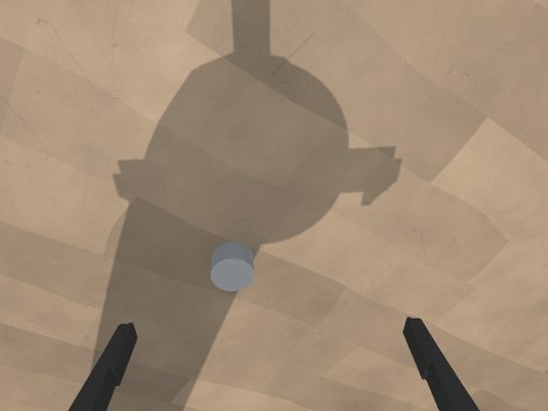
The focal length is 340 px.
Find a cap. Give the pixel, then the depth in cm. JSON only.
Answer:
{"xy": [232, 266], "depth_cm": 18.6}

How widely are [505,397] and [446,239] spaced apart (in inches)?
8.57

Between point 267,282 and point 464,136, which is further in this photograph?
point 267,282

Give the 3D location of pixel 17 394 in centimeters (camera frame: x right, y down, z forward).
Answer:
(-19.2, 14.2, 25.3)

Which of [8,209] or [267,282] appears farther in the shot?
[267,282]

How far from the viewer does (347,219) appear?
19.5 cm

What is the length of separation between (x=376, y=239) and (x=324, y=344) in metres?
0.098

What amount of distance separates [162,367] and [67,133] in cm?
18.0

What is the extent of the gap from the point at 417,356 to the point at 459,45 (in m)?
0.131

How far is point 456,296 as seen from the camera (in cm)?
23.6

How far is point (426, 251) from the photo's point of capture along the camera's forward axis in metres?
0.212

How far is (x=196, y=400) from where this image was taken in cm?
27.6

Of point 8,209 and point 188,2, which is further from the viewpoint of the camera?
point 8,209

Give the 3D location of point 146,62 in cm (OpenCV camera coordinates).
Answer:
(-5.4, -6.0, 14.3)

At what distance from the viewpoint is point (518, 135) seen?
0.176 meters

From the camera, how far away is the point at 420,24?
14.5 cm

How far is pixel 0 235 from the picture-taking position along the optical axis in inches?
7.12

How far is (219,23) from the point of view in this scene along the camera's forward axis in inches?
5.43
